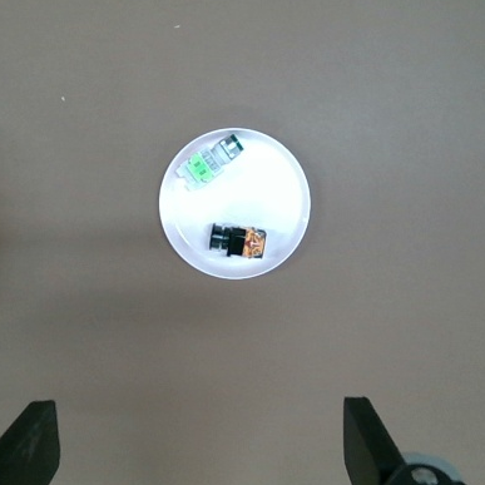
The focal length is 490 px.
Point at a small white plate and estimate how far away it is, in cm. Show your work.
Location: (261, 191)
Edge pixels: (181, 150), (287, 257)
Apparent size = √((287 - 181)² + (257 - 150)²) = 151 px
True size ≈ 18.4 cm
Distance = focal length · true size / apparent size = 490 · 18.4 / 151 = 59.7 cm
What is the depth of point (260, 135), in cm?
58.3
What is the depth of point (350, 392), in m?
0.63
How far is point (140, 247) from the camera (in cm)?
62.2
